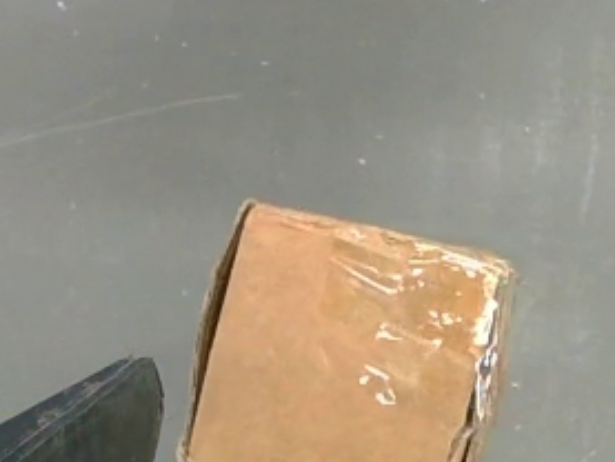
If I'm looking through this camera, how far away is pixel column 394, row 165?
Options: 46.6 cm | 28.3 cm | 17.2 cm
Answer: 46.6 cm
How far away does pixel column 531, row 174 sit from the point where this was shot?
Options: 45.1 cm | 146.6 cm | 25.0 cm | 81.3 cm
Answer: 45.1 cm
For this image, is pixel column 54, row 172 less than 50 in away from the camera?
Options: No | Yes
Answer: Yes
